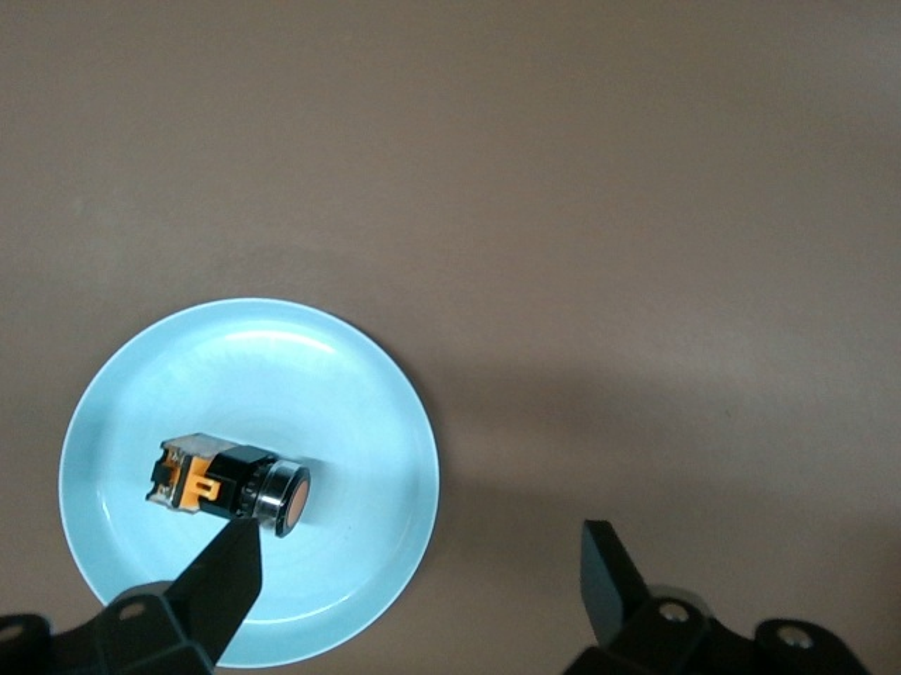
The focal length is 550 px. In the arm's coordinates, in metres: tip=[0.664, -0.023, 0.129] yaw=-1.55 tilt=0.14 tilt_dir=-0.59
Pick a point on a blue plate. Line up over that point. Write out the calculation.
Blue plate: at (276, 376)
Going straight down, the gripper lands at: (417, 470)
Error right in the image ≈ -0.072 m
Error up in the image ≈ 0.050 m
Image right, in the arm's axes = (cos(yaw), sin(yaw)) = (cos(-1.55), sin(-1.55)) = (0.021, -1.000)
Image up, in the arm's axes = (-sin(yaw), cos(yaw)) = (1.000, 0.021)
Move = error right * image right + error up * image up = -0.072 * (0.021, -1.000) + 0.050 * (1.000, 0.021) = (0.048, 0.073) m
Goal = tip + move = (0.664, -0.023) + (0.048, 0.073) = (0.712, 0.050) m
Distance to move = sqrt(0.048^2 + 0.073^2) = 0.087 m
Lined up before moving (within 0.02 m)? 0.087 >= 0.02, so no
